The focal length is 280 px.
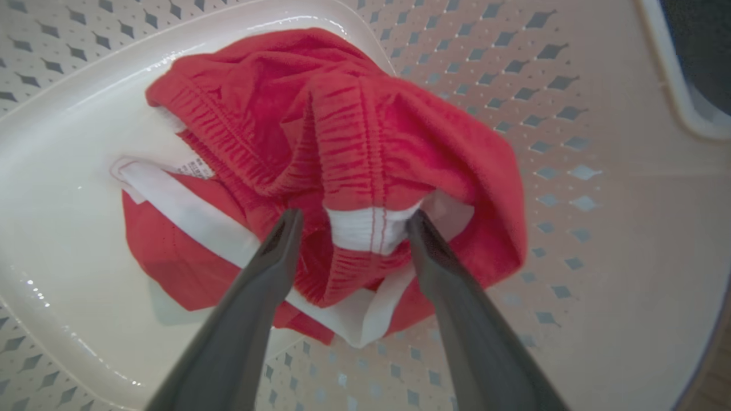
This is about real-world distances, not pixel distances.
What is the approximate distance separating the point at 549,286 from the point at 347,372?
96 millimetres

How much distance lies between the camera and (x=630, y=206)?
3.57 inches

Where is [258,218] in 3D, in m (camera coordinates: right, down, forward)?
(-0.052, 0.010, 0.135)

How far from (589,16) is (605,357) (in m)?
0.105

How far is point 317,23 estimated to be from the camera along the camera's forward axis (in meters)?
0.163

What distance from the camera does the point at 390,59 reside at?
157 mm

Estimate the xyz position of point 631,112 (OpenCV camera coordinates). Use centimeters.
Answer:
(8.4, -2.7, 8.4)

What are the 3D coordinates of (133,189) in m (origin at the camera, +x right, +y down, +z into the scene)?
(-0.119, -0.004, 0.139)

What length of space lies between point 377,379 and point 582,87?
0.454ft

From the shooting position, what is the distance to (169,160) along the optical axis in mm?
151

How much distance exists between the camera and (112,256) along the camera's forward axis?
151 millimetres

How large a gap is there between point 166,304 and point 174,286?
0.079 feet

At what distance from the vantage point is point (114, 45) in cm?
13.1

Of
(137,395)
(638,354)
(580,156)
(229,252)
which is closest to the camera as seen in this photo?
(638,354)

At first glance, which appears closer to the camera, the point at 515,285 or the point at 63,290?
the point at 515,285

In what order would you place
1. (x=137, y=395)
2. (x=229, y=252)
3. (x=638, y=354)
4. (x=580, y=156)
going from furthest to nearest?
(x=137, y=395)
(x=229, y=252)
(x=580, y=156)
(x=638, y=354)

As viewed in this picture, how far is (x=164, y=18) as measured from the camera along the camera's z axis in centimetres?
13.3

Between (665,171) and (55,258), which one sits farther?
(55,258)

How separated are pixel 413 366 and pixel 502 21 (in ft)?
0.464

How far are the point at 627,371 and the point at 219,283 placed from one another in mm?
165

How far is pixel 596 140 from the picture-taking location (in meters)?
0.096

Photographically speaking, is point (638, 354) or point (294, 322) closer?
point (638, 354)

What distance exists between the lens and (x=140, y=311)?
0.156m
